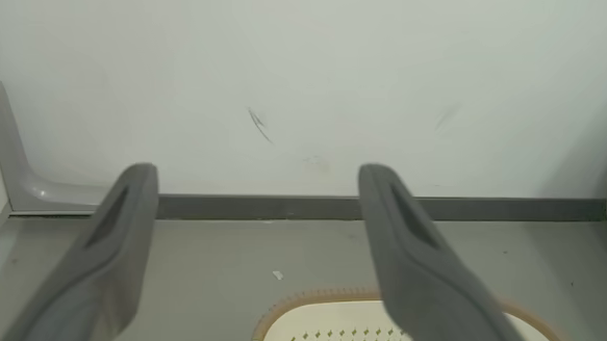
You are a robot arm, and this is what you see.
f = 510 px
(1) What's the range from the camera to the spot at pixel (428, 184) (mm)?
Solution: I'd say 780 mm.
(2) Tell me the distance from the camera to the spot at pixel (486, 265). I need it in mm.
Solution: 753 mm from the camera.
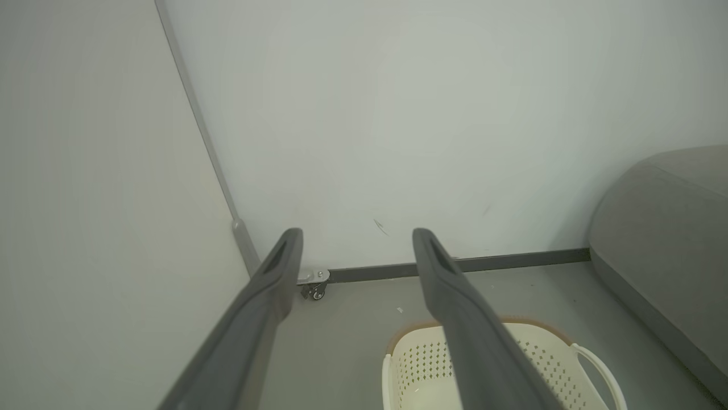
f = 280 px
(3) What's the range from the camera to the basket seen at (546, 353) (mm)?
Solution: I'd say 431 mm.
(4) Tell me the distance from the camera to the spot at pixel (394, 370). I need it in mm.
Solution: 422 mm from the camera.
